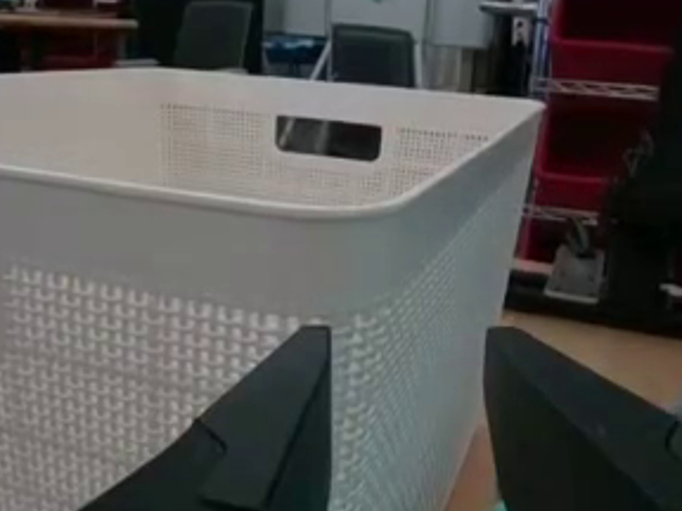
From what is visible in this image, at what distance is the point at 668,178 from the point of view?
648 millimetres

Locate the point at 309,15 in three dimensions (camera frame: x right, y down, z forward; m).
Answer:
(-0.220, -1.657, 5.231)

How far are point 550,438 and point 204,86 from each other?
51.6 centimetres

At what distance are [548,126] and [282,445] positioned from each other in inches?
87.46

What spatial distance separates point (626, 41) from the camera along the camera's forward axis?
208.3 centimetres

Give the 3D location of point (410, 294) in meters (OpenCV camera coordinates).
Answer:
(0.020, 0.011, 0.221)

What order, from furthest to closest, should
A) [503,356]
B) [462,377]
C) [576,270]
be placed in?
[576,270] > [462,377] > [503,356]

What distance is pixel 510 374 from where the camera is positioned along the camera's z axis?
96mm

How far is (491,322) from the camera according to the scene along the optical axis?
1.417 ft

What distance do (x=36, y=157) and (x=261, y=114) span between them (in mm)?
160

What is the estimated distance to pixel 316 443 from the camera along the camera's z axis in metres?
0.082

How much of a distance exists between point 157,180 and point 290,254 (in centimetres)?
41.7

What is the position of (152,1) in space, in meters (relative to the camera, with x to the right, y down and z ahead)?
(-0.990, -1.340, 3.992)

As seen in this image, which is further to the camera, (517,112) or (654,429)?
(517,112)

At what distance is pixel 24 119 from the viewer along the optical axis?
0.453 m

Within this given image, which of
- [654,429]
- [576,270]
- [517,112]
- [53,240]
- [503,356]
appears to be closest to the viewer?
[654,429]

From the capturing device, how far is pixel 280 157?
55.0 centimetres

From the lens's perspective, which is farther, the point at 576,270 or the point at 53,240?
the point at 576,270

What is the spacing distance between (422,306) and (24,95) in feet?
1.052

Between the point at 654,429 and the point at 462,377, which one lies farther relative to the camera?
the point at 462,377

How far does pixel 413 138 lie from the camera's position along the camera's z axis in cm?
51.3

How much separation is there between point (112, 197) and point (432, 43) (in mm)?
5126

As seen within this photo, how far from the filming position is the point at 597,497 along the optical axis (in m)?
0.073
